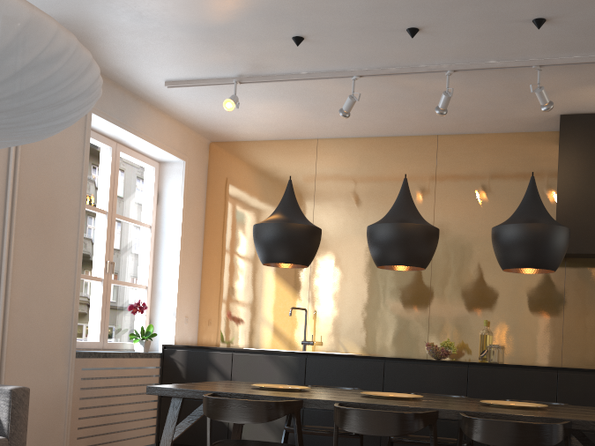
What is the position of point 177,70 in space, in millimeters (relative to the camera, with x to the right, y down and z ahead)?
(-825, -1043, 5534)

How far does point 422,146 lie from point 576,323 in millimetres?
1945

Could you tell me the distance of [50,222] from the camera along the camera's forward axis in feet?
16.9

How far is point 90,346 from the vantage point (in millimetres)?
5933

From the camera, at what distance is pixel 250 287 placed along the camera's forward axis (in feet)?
23.2

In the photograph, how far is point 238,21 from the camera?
466 cm

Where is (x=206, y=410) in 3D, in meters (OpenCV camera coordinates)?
(-0.45, 0.92, 3.77)

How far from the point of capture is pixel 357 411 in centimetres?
350

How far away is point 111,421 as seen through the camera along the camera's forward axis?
5.75 metres

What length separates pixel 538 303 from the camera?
20.4 ft

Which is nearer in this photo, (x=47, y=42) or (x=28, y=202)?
(x=47, y=42)

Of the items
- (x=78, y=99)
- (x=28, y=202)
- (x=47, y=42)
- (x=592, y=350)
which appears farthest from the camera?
(x=592, y=350)

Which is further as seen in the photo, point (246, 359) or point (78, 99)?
point (246, 359)

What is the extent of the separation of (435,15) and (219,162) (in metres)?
3.35

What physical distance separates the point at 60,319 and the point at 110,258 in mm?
1080

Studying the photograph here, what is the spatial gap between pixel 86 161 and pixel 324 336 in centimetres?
253

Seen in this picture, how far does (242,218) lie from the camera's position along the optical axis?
7.19 m

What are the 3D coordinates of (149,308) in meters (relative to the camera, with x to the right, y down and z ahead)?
(-1.29, 0.75, 6.79)

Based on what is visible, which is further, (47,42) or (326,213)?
(326,213)

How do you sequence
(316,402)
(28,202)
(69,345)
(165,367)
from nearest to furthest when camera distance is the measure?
(316,402) → (28,202) → (69,345) → (165,367)

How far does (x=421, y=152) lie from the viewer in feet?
22.1

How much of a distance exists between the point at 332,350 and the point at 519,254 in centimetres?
295

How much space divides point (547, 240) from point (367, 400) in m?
1.25
